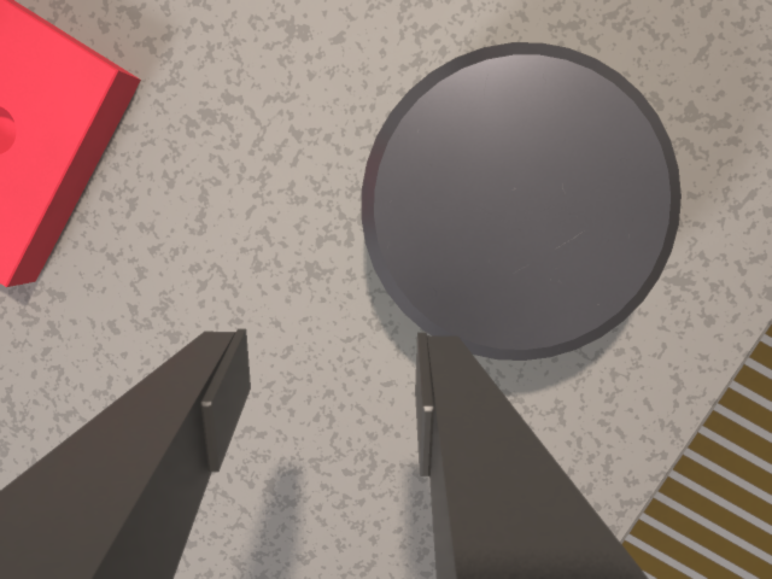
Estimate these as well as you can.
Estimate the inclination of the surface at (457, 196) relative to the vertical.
90 degrees.

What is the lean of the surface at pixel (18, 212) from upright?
90 degrees.

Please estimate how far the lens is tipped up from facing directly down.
9 degrees.

